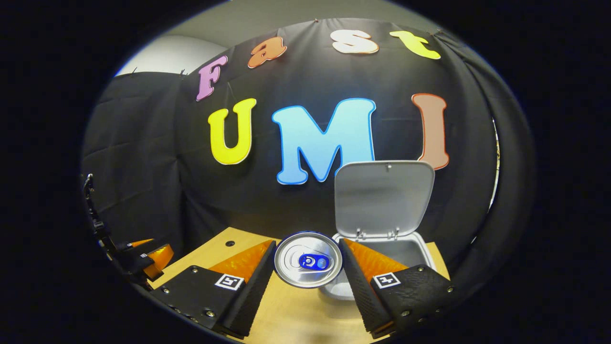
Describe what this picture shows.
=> A gripper with orange and black fingers is at a drink can beside an open-lidded container on a wooden surface, with colourful letters on a black cloth behind.
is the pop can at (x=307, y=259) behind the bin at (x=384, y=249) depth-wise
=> No.
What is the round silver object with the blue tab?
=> It is a drink can seen from above.
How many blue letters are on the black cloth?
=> There is one blue letter.
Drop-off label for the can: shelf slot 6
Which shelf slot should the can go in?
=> The can should go in shelf slot 6.
